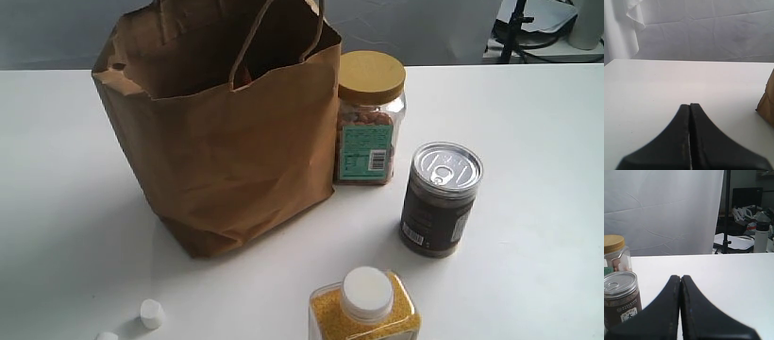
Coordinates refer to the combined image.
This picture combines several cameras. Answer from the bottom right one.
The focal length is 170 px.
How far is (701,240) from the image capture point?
1105 millimetres

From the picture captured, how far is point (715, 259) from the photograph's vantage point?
67.8 centimetres

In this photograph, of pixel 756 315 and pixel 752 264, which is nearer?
pixel 756 315

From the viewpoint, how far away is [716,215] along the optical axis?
41.40 inches

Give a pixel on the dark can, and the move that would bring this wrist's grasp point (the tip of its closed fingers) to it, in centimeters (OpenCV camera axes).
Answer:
(618,299), offset (-11.7, 4.8, 18.0)

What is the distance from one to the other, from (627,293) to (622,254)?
0.151 m

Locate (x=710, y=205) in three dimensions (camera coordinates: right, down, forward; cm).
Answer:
(12.4, -29.1, 102.8)

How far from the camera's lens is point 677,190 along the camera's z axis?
38.62 inches

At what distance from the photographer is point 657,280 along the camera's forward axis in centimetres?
54.4

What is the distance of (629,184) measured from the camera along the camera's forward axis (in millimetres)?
946

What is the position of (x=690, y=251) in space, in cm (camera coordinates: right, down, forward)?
(0.8, -2.2, 113.3)

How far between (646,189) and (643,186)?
0.021m

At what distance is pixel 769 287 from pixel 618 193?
0.885 m

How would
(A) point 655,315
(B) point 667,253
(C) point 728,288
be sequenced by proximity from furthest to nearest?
1. (B) point 667,253
2. (C) point 728,288
3. (A) point 655,315

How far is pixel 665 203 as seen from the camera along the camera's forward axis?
3.293ft

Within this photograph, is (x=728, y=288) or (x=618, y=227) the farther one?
(x=618, y=227)

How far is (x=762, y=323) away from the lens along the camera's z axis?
1.283 feet

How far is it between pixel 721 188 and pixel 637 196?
482mm
